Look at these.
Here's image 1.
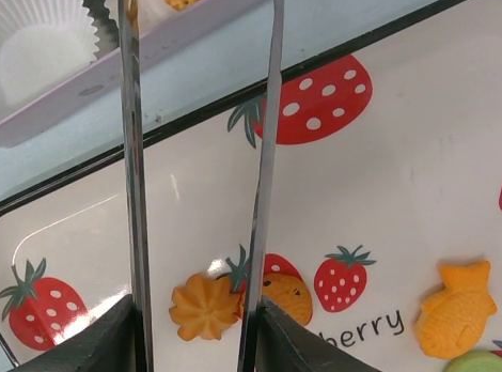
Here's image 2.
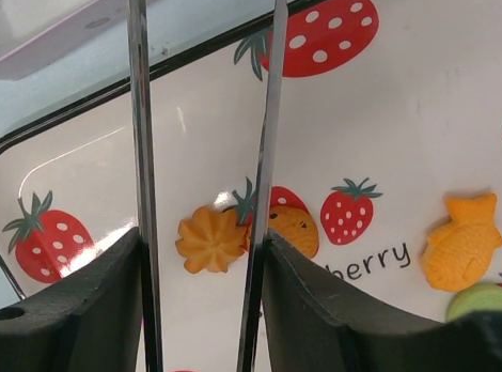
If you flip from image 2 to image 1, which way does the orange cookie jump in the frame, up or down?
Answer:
Down
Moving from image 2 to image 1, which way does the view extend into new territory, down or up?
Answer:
Up
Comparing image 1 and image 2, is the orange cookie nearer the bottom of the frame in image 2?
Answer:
No
